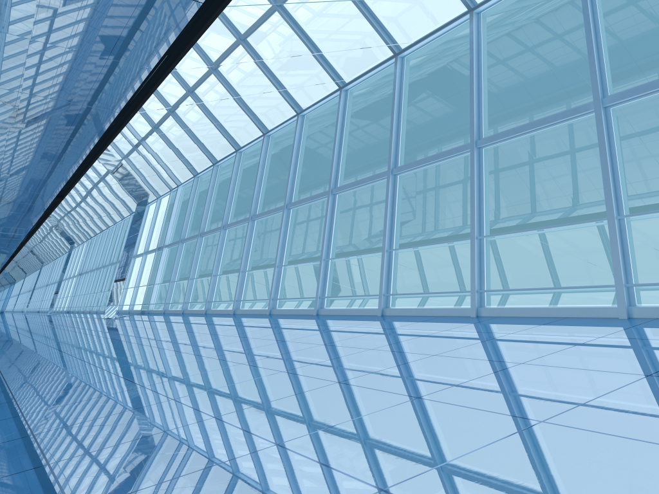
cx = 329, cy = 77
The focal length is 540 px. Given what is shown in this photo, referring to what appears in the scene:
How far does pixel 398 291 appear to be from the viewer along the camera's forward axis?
1634 inches

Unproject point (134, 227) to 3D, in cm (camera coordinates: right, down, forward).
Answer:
(-772, 596, 2162)

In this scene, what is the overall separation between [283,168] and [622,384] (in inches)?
1433

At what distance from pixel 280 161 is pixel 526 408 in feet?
121

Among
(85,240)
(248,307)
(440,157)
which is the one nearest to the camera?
(440,157)

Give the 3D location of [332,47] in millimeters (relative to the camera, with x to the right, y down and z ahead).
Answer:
(46, -472, 8565)

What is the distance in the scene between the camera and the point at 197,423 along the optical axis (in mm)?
3611

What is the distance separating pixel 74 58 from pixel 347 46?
402cm

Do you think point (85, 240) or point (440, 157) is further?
point (85, 240)

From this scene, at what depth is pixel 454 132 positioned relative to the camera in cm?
5198

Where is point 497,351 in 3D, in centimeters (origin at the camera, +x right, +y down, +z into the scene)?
(141, 231, 458)

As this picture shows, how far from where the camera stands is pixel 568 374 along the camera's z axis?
3.56m

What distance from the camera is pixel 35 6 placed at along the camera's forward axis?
5781 millimetres

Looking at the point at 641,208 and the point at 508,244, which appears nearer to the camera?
the point at 508,244

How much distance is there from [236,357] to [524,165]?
52.0 m

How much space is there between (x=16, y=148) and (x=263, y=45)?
653cm

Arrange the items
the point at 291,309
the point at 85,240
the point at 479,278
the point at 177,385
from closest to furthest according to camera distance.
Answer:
the point at 177,385 < the point at 479,278 < the point at 291,309 < the point at 85,240

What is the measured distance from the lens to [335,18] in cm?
723

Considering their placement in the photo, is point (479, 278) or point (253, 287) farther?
point (253, 287)

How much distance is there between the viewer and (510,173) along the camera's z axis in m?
52.9

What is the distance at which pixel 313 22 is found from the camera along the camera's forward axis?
7.10 metres

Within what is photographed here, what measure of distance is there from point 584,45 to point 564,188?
15.8m

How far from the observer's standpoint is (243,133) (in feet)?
45.8
